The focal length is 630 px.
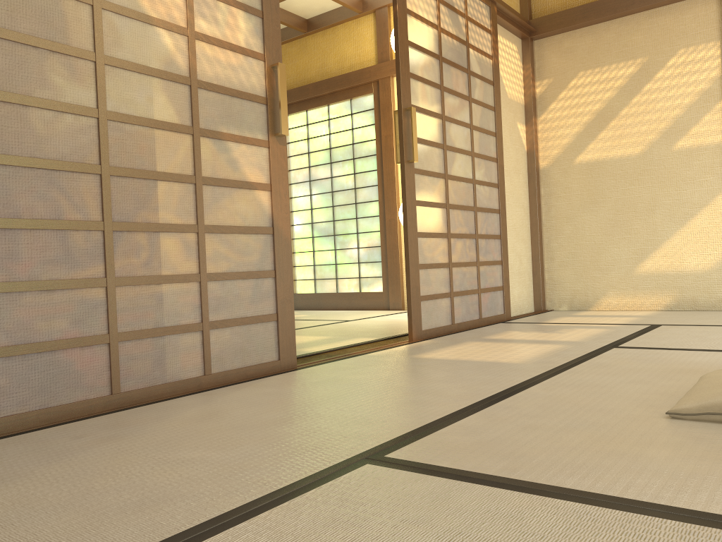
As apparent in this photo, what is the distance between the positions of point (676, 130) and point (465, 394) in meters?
3.54

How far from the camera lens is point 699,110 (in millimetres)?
4452

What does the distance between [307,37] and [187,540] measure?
6.34m

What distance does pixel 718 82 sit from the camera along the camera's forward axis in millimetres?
4379

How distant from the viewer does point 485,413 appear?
1.71 m

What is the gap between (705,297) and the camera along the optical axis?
4.47 m

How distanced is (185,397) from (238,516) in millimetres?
1141

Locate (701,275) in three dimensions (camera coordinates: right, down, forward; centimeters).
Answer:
(244, 3, 448)

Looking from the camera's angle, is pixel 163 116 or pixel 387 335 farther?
pixel 387 335

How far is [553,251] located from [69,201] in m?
4.04

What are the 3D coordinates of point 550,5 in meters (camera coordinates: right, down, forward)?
(1.53, -2.14, 5.04)

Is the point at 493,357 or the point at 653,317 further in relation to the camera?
the point at 653,317

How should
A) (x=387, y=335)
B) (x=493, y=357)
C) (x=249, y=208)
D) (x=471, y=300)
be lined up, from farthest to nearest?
(x=471, y=300) → (x=387, y=335) → (x=493, y=357) → (x=249, y=208)

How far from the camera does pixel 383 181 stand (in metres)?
6.01

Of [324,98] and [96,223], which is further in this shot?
[324,98]

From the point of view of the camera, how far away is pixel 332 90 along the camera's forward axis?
6.33 meters

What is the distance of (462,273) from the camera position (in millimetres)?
3952

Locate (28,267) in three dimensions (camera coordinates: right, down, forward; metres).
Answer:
(-0.97, -0.01, 1.82)

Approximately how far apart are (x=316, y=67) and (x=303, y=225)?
65.3 inches

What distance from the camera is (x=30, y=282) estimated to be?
182 centimetres

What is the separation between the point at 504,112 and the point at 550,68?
0.68m

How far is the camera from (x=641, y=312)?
4.51 m

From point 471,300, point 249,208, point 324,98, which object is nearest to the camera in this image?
point 249,208
